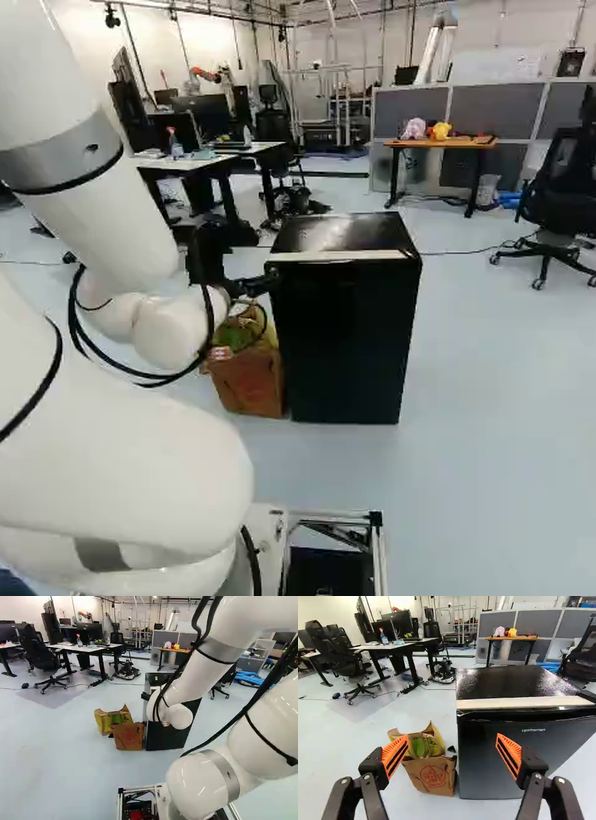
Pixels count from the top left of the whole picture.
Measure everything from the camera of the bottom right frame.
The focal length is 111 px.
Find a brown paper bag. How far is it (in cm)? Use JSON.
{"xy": [433, 775], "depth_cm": 76.5}
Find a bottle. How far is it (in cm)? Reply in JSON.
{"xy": [384, 639], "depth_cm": 186.1}
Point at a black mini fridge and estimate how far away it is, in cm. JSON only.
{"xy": [482, 759], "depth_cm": 44.1}
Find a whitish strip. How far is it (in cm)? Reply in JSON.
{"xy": [521, 703], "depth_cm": 33.8}
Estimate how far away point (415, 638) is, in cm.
212.7
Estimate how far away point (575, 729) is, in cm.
32.8
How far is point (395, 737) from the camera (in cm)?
91.1
